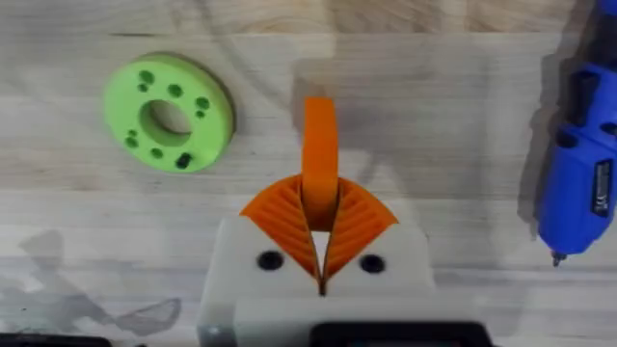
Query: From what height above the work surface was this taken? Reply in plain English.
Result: The camera is at 24.1cm.
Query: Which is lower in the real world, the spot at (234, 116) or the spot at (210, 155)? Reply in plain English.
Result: The spot at (234, 116) is lower.
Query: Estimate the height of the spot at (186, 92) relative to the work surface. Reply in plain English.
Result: Its height is 2.1cm.
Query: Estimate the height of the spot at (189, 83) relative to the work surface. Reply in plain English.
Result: It's 2.1cm up.
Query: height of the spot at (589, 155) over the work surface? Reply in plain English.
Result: Its height is 3.8cm.
